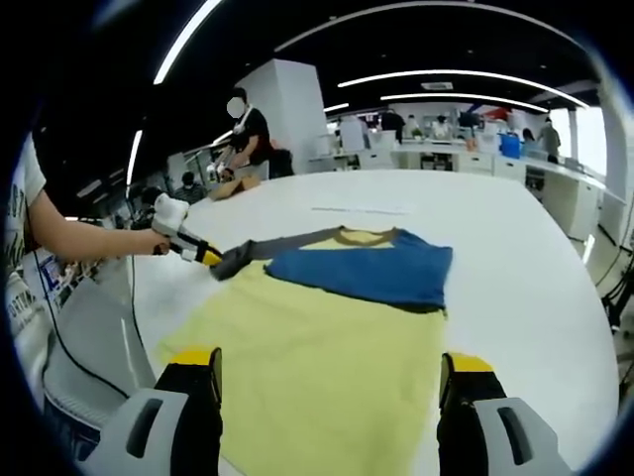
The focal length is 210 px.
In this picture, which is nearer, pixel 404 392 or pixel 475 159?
pixel 404 392

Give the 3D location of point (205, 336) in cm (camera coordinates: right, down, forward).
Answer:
(-17.0, 11.5, 24.3)

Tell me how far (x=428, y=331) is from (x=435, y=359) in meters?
0.035

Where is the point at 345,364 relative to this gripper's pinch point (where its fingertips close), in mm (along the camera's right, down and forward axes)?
(6, 48, 52)

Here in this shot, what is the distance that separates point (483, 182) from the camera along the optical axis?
623 millimetres

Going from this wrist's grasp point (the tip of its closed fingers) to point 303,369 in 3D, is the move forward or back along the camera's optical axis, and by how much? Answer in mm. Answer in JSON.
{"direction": "forward", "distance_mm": 57}

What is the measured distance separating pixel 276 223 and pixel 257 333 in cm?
40.6

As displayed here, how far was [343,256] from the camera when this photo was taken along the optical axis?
34.4cm

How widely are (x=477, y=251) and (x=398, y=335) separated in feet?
0.777

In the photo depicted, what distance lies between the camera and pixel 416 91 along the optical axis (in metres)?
4.118

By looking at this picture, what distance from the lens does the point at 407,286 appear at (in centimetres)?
25.9

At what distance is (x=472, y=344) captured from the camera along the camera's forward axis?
0.163m

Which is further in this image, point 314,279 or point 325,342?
point 314,279

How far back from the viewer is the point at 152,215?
1.000ft

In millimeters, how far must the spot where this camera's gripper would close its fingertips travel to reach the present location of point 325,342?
87

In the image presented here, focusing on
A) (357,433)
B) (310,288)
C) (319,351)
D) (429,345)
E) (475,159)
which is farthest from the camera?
(475,159)

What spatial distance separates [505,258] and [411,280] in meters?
0.194

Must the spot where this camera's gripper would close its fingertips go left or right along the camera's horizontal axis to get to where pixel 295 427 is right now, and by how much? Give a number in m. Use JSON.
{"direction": "left", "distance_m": 0.038}

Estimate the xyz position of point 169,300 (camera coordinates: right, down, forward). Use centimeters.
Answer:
(-32.5, 9.6, 33.9)

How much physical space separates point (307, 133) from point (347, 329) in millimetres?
3384

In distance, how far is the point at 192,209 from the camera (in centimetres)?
129.9

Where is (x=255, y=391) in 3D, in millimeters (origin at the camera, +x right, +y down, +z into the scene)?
(-72, 136, 169)

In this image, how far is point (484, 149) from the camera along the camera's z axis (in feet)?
4.888

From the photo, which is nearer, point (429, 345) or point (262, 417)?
point (262, 417)

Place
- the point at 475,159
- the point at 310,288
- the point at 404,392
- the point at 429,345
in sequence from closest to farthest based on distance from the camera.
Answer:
1. the point at 404,392
2. the point at 429,345
3. the point at 310,288
4. the point at 475,159

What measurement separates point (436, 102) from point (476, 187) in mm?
5798

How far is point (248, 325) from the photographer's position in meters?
0.248
